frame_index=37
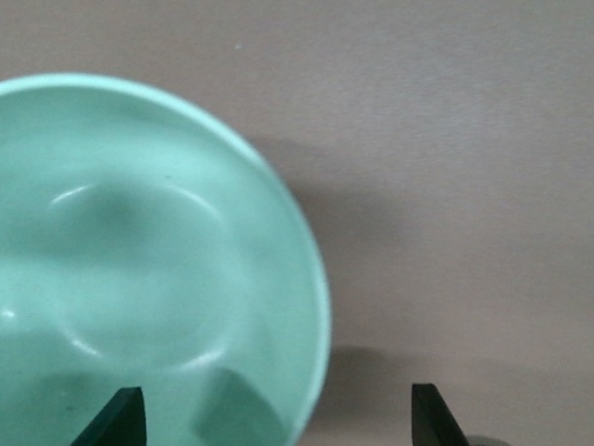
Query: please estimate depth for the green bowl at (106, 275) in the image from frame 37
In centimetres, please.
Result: Approximately 16.8 centimetres.
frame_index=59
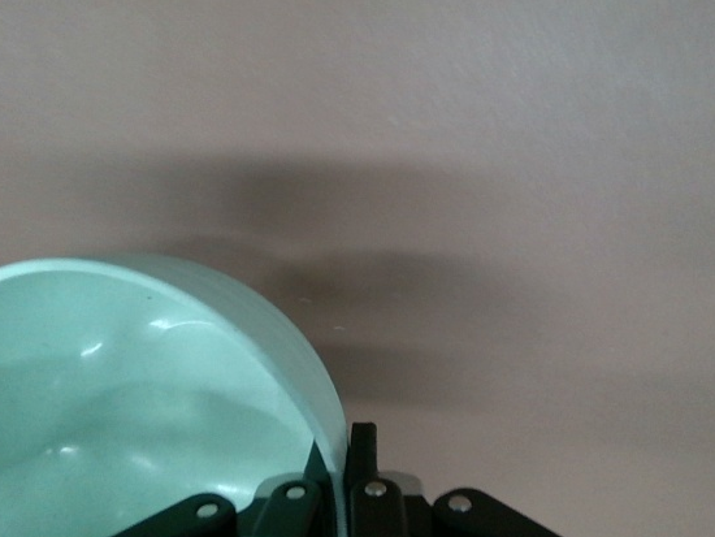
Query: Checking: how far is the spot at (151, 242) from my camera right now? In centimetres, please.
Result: Approximately 21.5 centimetres.
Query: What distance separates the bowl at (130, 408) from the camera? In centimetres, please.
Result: Its depth is about 17.3 centimetres.
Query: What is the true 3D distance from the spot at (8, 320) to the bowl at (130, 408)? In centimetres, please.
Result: 4.8 centimetres
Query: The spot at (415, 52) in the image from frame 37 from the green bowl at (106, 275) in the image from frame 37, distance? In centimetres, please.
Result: I'd say 13.7 centimetres.
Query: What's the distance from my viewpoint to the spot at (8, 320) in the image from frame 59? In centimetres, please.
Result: Approximately 14.6 centimetres.
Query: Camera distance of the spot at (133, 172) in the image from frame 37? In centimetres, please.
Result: Roughly 16.0 centimetres.
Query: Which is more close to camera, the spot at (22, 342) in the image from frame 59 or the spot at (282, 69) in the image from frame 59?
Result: The spot at (22, 342) in the image from frame 59.
